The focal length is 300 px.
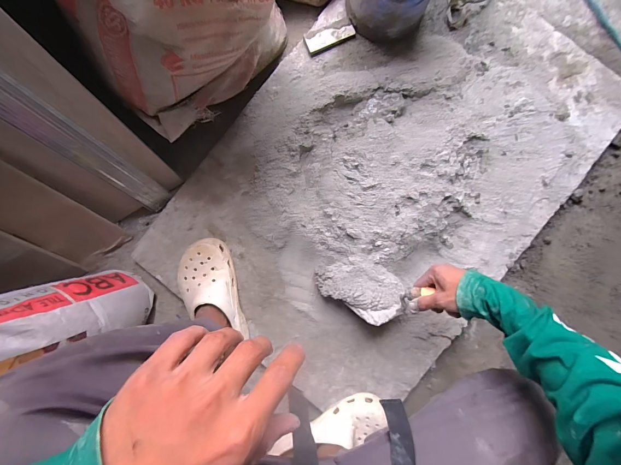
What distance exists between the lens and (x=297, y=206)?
24.08 inches

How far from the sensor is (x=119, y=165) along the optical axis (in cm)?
55.5

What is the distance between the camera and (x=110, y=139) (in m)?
0.521

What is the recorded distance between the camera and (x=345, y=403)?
618 millimetres

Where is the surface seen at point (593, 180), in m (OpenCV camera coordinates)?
(0.605, -0.112, 0.651)

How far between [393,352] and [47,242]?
71.7 cm

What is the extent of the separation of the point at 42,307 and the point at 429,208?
2.131ft

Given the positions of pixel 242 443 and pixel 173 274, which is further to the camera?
pixel 173 274

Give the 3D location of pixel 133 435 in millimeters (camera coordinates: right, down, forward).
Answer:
(-91, 104, 156)

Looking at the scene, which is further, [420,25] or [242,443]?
[420,25]

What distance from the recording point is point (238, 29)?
44.2 cm

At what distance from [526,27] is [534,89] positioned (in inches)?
5.08

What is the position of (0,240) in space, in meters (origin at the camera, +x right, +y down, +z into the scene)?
(-0.539, 0.014, 0.528)

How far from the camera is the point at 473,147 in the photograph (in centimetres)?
61.3

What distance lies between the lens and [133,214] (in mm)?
666

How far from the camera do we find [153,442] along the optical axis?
0.154m

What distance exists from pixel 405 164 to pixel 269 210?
0.282 m

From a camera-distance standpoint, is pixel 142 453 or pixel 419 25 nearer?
pixel 142 453

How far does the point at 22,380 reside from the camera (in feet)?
0.759

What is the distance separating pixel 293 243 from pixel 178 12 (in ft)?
1.328

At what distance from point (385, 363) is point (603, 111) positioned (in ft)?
2.266
